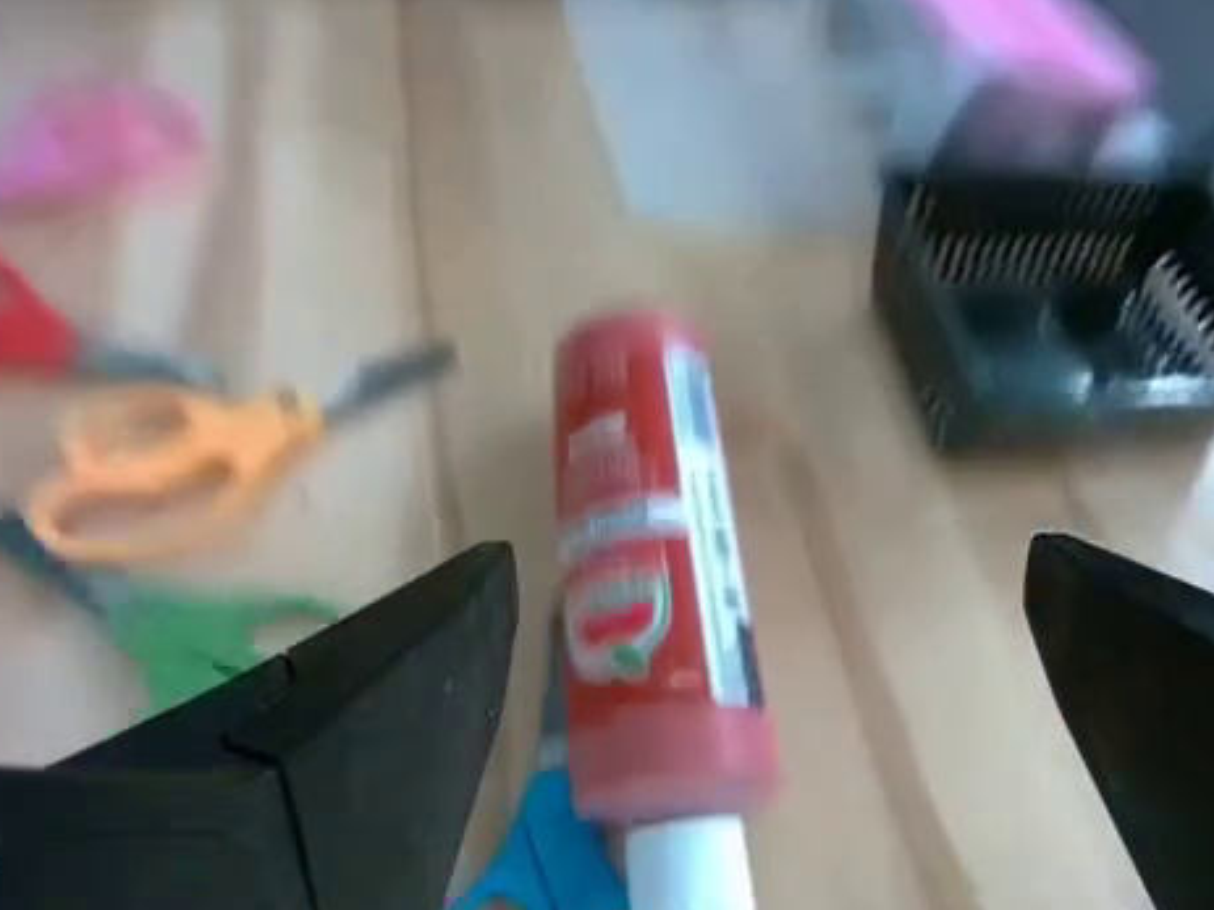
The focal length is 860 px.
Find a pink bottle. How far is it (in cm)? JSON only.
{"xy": [672, 732], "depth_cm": 19.0}
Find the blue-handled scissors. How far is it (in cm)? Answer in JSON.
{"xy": [549, 874], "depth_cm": 20.6}
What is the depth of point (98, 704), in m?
0.213
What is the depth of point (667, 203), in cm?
36.0
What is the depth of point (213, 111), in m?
0.343
